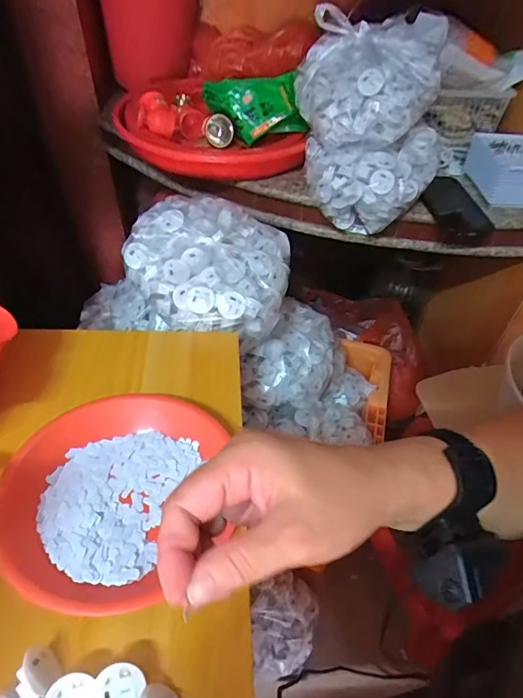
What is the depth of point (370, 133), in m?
0.541
